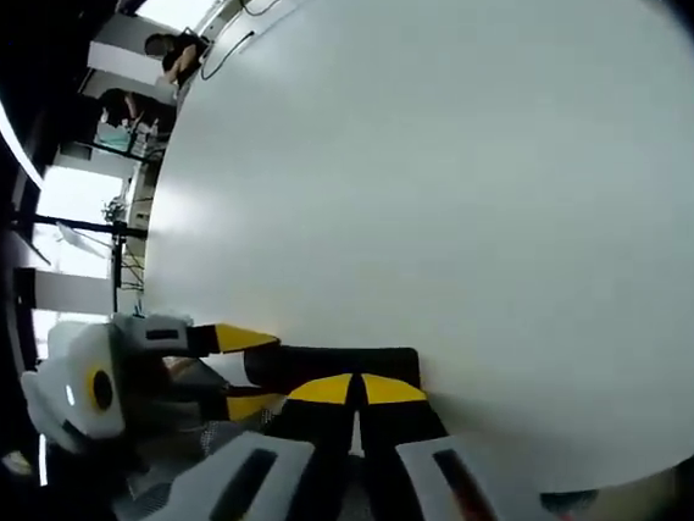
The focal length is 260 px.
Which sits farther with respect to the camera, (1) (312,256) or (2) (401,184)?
(1) (312,256)

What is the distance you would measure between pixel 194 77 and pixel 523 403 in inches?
82.71

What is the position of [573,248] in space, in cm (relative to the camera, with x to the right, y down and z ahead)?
(10.6, -0.6, 8.6)

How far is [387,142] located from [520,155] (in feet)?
0.269

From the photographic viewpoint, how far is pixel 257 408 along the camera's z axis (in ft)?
0.516

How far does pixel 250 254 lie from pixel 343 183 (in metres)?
0.112

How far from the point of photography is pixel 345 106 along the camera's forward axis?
0.173m

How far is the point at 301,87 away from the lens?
21.1 centimetres

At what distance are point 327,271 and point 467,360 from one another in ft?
0.333

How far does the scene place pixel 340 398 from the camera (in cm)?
8.5

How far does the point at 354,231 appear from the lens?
15.8 centimetres

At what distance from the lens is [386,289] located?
0.466ft

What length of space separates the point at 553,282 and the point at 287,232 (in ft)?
0.588

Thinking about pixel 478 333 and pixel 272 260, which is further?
pixel 272 260

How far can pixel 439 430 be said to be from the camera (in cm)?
6.5

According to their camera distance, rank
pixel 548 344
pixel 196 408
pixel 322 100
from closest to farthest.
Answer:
pixel 548 344
pixel 196 408
pixel 322 100

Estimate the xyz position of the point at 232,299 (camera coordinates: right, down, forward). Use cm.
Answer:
(-11.6, 3.9, 24.1)

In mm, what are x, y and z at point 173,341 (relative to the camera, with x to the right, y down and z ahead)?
(-120, 55, 142)

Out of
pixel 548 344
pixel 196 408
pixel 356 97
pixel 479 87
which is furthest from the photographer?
pixel 356 97

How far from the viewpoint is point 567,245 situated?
8.8 centimetres

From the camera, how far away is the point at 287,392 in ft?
0.549

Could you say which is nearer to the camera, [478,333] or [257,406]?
[478,333]

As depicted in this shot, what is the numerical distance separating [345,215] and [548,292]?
0.126 meters
